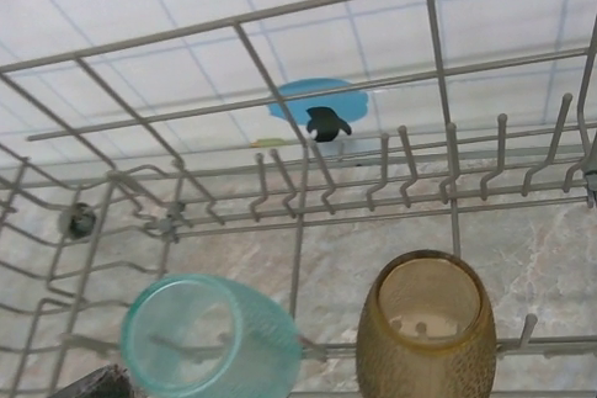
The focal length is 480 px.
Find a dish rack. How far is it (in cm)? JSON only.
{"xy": [190, 215], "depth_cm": 40.9}
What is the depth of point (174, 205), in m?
0.38
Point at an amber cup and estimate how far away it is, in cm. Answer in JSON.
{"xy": [427, 344], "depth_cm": 19.3}
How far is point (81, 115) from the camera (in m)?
0.46
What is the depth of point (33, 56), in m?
0.39
